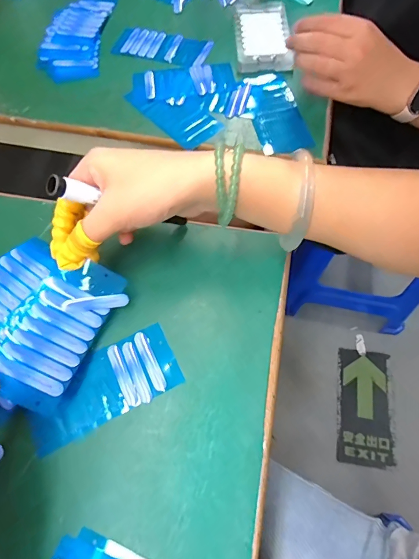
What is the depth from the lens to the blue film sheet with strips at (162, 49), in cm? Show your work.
Edges: (118, 39), (207, 56)
Actual size parallel to the image plane ≈ 11.5 cm
Size in the image = √((207 - 118)² + (56 - 39)²) = 91 px
Focal length ≈ 370 px
Distance from the camera = focal length · actual size / size in the image = 370 · 11.5 / 91 = 46.8 cm
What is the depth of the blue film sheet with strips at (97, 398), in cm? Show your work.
Edges: (31, 424), (172, 351)
Actual size parallel to the image plane ≈ 12.6 cm
Size in the image = √((172 - 31)² + (424 - 351)²) = 159 px
Distance from the camera = focal length · actual size / size in the image = 370 · 12.6 / 159 = 29.3 cm
